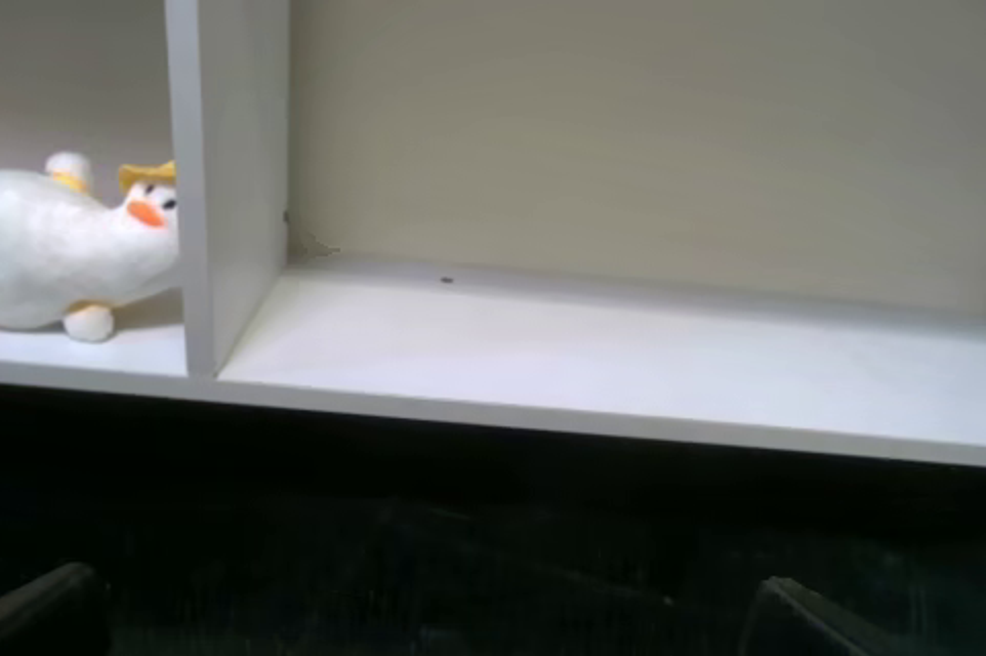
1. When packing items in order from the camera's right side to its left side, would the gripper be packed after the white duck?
no
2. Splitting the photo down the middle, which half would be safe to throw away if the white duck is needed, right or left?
right
